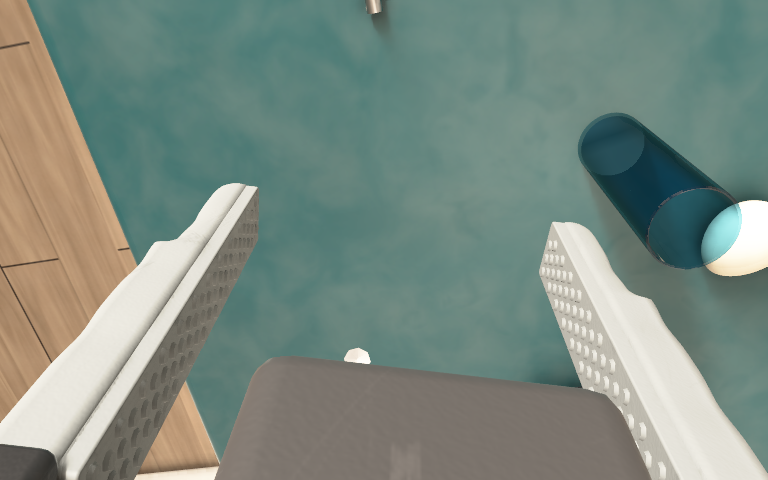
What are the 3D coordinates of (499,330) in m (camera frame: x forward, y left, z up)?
(0.469, -0.091, -0.071)

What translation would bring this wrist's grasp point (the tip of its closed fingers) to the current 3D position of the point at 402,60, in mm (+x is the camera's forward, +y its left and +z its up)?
(211, -7, 112)

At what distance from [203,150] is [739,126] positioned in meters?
0.358

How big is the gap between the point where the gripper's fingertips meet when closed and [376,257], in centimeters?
27.7

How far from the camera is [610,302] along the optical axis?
127mm

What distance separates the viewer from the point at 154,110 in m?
0.401

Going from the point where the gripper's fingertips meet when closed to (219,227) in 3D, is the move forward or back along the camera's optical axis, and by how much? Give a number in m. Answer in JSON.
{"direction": "back", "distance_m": 0.029}

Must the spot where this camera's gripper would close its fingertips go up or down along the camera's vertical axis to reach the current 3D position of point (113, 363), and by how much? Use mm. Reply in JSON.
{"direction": "down", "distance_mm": 22}

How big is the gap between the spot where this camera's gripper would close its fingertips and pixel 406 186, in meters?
0.252

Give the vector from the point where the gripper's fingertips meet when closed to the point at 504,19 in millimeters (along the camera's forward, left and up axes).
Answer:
(197, -69, 133)

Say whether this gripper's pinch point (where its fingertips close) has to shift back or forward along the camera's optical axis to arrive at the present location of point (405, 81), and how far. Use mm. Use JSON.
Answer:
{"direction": "forward", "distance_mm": 217}

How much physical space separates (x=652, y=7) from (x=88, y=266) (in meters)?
1.283

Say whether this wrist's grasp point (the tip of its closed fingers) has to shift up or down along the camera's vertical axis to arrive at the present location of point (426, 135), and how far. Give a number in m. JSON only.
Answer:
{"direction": "up", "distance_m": 0.068}

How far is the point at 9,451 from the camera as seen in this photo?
0.241 ft

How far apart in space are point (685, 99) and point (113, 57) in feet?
1.215

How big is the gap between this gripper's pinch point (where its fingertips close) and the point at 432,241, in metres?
0.270

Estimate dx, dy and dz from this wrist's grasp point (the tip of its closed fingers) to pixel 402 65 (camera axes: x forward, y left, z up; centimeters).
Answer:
(21.2, -0.7, 10.9)

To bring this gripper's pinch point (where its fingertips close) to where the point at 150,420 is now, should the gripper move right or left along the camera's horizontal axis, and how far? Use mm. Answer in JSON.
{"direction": "left", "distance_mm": 44}

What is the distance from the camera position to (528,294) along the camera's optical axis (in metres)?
0.453

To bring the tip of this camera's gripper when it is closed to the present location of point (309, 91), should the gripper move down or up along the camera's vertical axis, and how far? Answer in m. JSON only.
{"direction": "up", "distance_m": 0.095}
